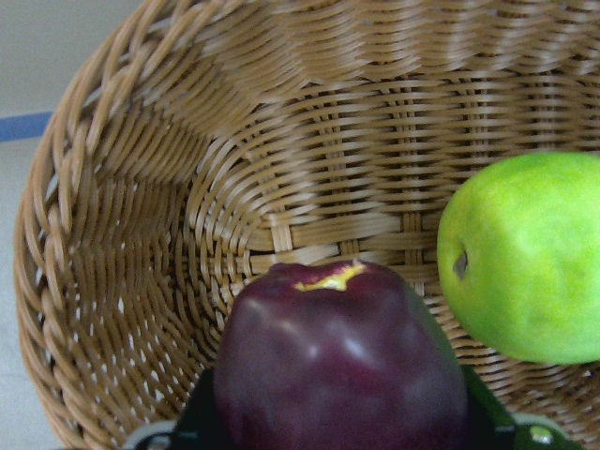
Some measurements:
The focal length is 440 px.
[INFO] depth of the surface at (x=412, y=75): 8 inches
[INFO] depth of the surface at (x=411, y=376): 5 inches
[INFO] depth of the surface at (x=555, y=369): 9 inches
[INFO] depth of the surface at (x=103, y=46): 5 inches
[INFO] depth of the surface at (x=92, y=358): 6 inches
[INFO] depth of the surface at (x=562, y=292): 5 inches
